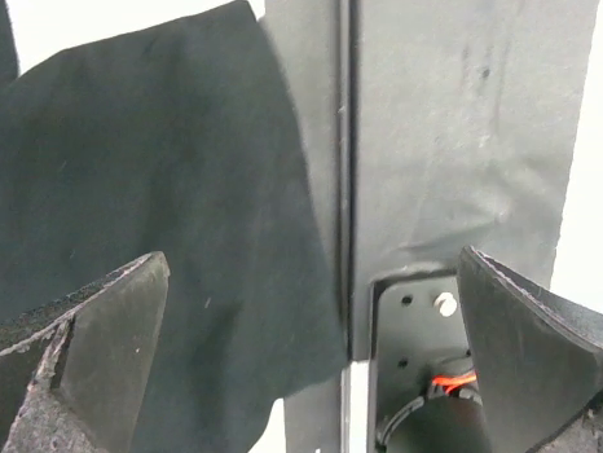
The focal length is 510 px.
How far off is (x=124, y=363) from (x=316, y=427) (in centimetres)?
20.5

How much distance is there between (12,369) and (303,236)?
172 millimetres

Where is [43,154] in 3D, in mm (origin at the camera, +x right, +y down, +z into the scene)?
(-102, -28, 200)

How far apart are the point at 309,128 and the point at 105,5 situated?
0.09 m

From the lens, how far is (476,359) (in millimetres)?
132

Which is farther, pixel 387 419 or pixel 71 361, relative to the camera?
pixel 387 419

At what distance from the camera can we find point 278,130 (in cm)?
21.8

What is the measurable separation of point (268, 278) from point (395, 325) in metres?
0.07

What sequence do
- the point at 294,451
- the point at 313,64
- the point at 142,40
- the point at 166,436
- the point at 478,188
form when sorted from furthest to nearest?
the point at 294,451, the point at 166,436, the point at 478,188, the point at 313,64, the point at 142,40

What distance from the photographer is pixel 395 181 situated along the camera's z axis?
9.40 inches

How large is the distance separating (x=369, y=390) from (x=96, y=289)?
0.21 meters

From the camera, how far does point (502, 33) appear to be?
21.7 centimetres

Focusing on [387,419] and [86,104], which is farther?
[387,419]

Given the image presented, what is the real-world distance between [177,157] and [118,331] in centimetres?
11.1

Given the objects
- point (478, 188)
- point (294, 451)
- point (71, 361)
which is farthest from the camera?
point (294, 451)

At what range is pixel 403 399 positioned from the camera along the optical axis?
0.923ft

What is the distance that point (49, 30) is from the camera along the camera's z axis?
18.5cm

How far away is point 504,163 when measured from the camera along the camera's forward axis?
0.24 m

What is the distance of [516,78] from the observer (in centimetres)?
22.7

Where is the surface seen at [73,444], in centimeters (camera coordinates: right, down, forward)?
(-4.2, 4.0, 9.5)

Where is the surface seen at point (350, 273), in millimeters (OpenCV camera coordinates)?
(25, 24, 259)

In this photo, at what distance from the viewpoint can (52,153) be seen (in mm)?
200

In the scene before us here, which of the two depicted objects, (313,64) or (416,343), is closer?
(313,64)
